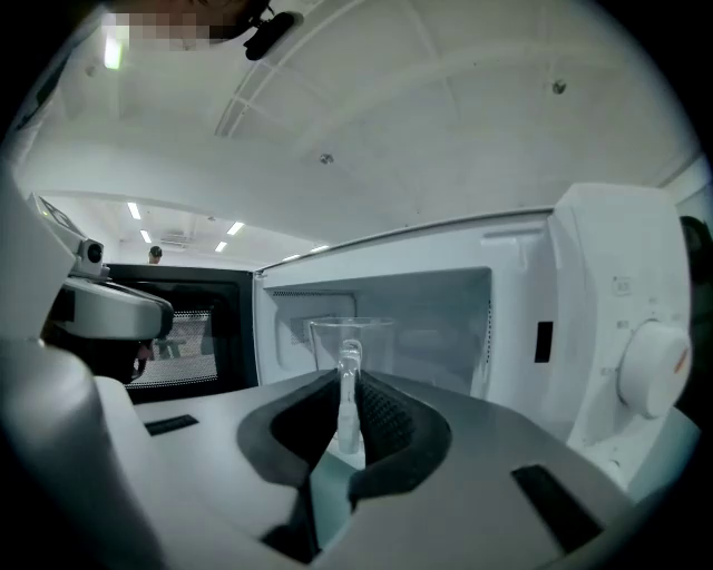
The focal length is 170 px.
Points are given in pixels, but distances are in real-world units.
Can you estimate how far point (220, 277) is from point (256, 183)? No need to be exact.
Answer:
approx. 2.9m
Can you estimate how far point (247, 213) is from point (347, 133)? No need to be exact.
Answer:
approx. 2.0m
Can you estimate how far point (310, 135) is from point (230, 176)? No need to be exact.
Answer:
approx. 1.4m
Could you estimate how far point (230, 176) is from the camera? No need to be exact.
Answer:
approx. 1.9m
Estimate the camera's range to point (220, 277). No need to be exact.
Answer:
approx. 0.2m
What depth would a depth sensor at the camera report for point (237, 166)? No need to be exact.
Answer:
approx. 1.9m
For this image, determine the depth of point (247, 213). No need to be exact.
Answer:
approx. 2.3m
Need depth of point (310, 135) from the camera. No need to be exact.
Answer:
approx. 2.1m
